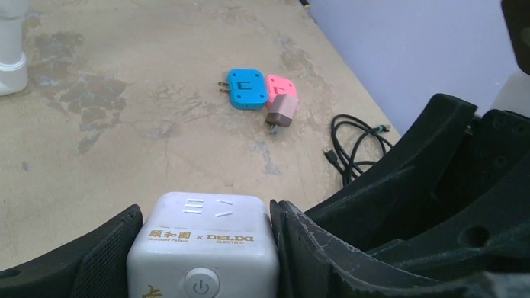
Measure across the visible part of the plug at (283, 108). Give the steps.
Actual size ≈ 6.4 cm
Opposite edges: (272, 134), (290, 94)
Apparent size = √((290 - 272)² + (134 - 94)²) = 44 px
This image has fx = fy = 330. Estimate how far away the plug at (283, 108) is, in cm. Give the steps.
Depth = focal length × actual size / apparent size = 330 × 6.4 / 44 = 48.0 cm
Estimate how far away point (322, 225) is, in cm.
16.1
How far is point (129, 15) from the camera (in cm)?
47.9
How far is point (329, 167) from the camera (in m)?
0.528
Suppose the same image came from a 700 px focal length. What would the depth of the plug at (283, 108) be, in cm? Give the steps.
Depth = focal length × actual size / apparent size = 700 × 6.4 / 44 = 101.8 cm
